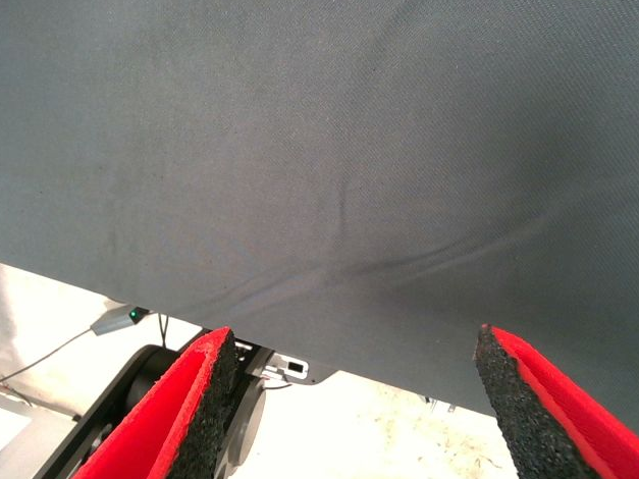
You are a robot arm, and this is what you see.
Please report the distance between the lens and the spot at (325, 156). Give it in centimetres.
roughly 16 cm
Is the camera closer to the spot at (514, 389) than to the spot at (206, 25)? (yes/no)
yes
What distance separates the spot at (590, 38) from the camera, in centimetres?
roughly 13 cm
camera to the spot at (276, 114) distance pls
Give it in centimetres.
roughly 16 cm
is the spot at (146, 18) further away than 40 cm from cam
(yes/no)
no
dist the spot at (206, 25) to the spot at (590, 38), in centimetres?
roughly 13 cm
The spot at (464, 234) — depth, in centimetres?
roughly 16 cm
